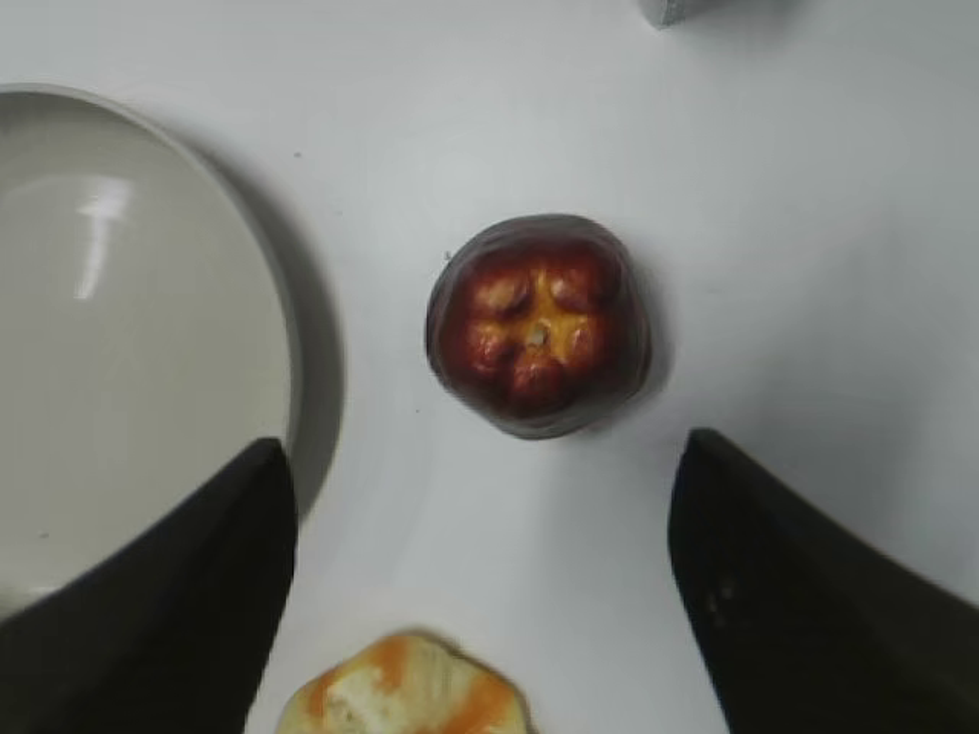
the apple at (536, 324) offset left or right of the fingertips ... right 15 millimetres
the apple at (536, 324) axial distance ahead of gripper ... 78 millimetres
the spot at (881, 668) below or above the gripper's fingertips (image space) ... below
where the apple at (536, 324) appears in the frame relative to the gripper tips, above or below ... above
